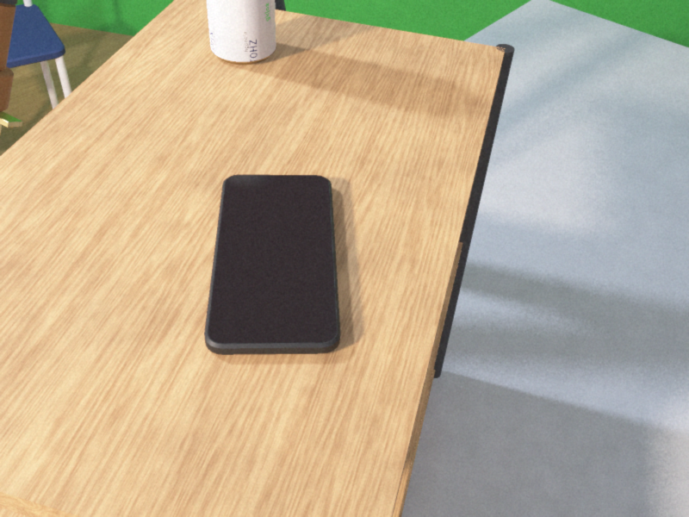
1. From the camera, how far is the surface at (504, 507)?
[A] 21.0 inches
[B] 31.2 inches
B
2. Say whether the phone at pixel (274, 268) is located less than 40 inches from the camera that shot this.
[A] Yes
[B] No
A
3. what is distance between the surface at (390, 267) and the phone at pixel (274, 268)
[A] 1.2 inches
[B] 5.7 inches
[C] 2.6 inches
C
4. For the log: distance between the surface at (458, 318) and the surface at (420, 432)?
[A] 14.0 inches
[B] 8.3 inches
B
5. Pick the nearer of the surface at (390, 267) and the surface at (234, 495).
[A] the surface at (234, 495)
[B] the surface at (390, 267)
A
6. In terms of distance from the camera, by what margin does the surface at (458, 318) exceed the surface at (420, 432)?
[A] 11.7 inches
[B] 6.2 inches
B
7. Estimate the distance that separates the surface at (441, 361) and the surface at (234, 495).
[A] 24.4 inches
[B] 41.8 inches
A
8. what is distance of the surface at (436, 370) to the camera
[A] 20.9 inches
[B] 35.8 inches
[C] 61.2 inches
B
